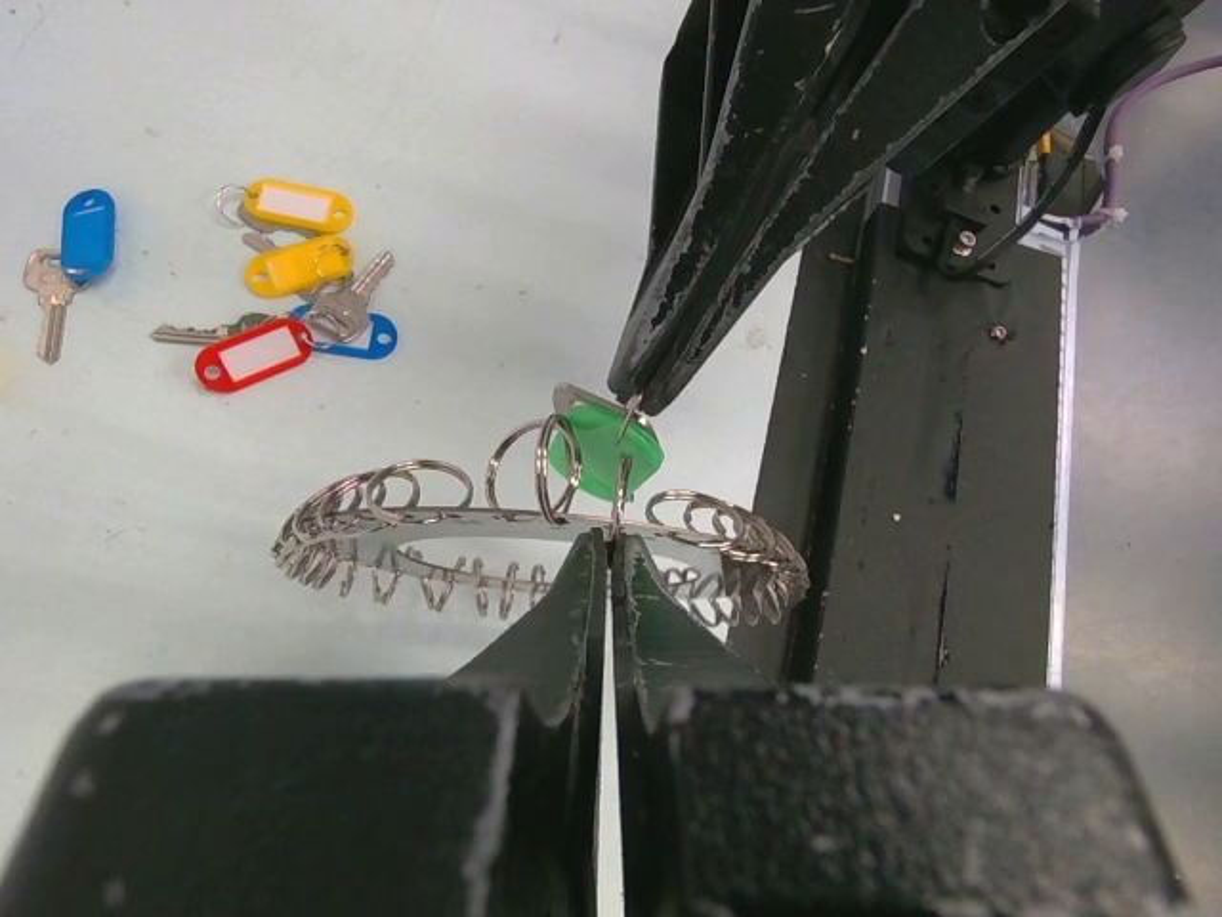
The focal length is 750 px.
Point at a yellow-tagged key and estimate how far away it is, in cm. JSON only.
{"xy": [291, 268], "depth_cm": 33.6}
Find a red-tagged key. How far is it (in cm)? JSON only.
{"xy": [249, 358], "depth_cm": 31.7}
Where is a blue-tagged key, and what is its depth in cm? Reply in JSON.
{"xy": [86, 239], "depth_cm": 31.6}
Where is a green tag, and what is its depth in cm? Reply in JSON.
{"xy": [596, 425], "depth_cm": 15.6}
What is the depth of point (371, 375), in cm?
33.6
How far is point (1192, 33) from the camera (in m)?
0.542
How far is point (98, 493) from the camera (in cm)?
29.7
